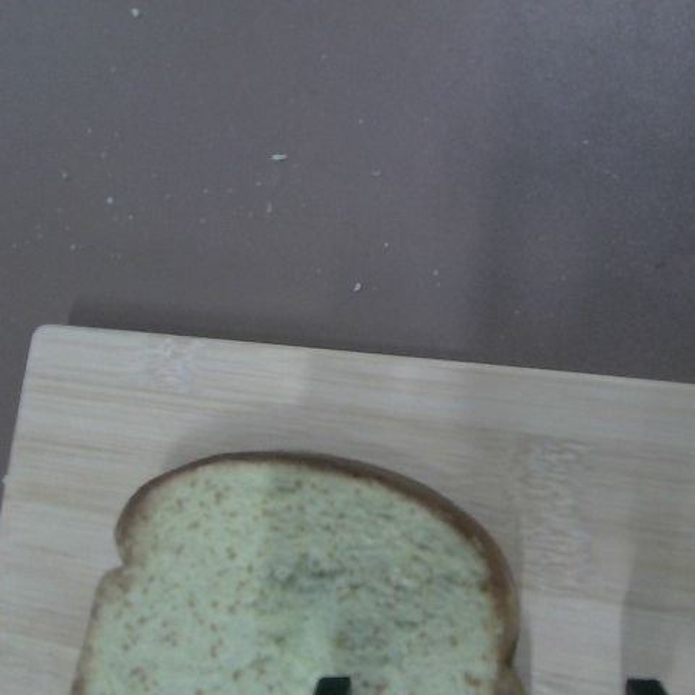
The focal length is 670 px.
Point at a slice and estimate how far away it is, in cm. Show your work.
Position in the image: (275, 572)
Endpoints: (107, 574), (508, 574)
Span in the image = 508 − 107 = 401 px
Actual span ≈ 10.3 cm
Distance from the camera = focal length × actual span ÷ span in the image = 670 × 10.3 ÷ 401 = 17.2 cm
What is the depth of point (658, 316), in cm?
18.5
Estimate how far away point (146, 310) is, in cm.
21.9
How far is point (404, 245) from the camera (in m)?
0.20
